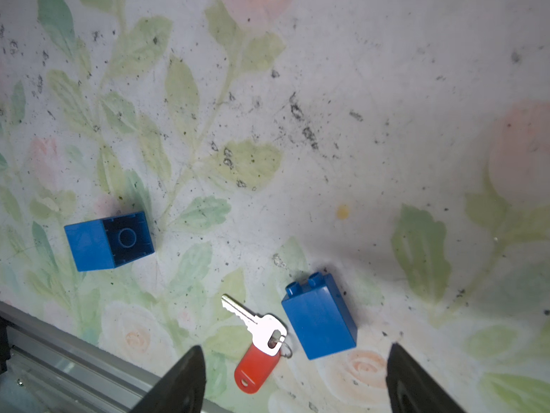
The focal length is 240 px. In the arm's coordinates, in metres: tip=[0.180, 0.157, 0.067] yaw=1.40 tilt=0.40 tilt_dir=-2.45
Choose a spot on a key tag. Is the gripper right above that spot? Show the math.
Key tag: pixel (256, 364)
Spot straight below the gripper: (320, 299)
Offset right in the picture ~ -0.047 m
Offset up in the picture ~ -0.062 m
Picture right, in the arm's axes = (cos(yaw), sin(yaw)) = (cos(1.40), sin(1.40)) = (0.170, 0.985)
Picture up, in the arm's axes = (-sin(yaw), cos(yaw)) = (-0.985, 0.170)
Move = offset right * picture right + offset up * picture up = -0.047 * (0.170, 0.985) + (-0.062) * (-0.985, 0.170) = (0.053, -0.057) m
Target = tip + move = (0.180, 0.157) + (0.053, -0.057) = (0.233, 0.100) m
Distance to move = sqrt(0.053**2 + (-0.057)**2) = 0.078 m
Lined up (within 0.02 m)? 0.078 >= 0.02, so no
